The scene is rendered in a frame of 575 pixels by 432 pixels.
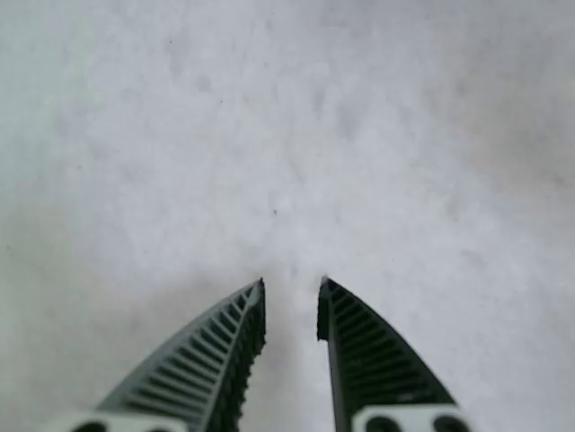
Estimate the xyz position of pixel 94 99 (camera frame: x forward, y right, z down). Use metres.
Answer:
(0.177, -0.084, -0.051)

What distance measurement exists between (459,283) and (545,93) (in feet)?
0.278

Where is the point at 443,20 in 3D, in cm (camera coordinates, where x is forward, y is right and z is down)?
(17.2, 6.6, -8.3)

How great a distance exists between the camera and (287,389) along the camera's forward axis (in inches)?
5.63

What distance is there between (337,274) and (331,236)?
0.014m

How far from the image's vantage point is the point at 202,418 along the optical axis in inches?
3.11

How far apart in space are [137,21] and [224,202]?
0.096 m

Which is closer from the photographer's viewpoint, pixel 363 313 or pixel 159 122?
pixel 363 313

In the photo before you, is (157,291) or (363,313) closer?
(363,313)

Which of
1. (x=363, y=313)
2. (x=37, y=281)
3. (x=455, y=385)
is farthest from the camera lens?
(x=37, y=281)

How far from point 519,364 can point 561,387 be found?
15 mm

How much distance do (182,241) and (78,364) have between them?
0.058 meters

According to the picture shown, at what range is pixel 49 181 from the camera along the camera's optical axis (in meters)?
0.170

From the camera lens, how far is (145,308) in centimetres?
15.4

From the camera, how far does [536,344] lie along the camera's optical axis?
0.460ft

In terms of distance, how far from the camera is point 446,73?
16.6 centimetres

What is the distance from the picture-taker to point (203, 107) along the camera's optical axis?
172mm

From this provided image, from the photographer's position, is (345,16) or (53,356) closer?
(53,356)

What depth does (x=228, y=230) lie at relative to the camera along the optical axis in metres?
0.158

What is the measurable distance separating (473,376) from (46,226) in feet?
0.561

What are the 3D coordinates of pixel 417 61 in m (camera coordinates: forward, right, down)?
(0.169, 0.054, -0.064)

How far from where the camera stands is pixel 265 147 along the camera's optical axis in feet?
0.543

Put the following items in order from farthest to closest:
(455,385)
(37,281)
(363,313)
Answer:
1. (37,281)
2. (455,385)
3. (363,313)
